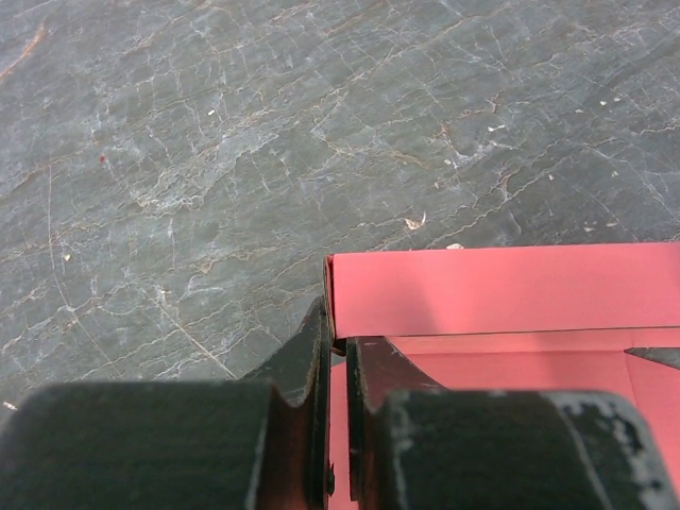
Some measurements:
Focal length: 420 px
- Kindly provide the distance between the surface at (238, 260) and the surface at (578, 190).
a: 2.9 centimetres b: 5.4 centimetres c: 9.9 centimetres d: 18.1 centimetres
- d
- Taking depth into account, what's the distance between the surface at (441, 173) and the surface at (600, 197)?
a: 7.9 centimetres b: 5.2 centimetres
- a
- Please report the distance between the lens and the surface at (441, 173).
a: 106.7 centimetres b: 49.2 centimetres c: 231.8 centimetres d: 22.6 centimetres
- d
- Let me know the depth of the surface at (578, 190).
a: 35.6 centimetres b: 20.8 centimetres
- b
- Camera-to-surface at (485, 125) range?
a: 132.8 centimetres b: 23.2 centimetres c: 41.6 centimetres d: 74.3 centimetres
- b
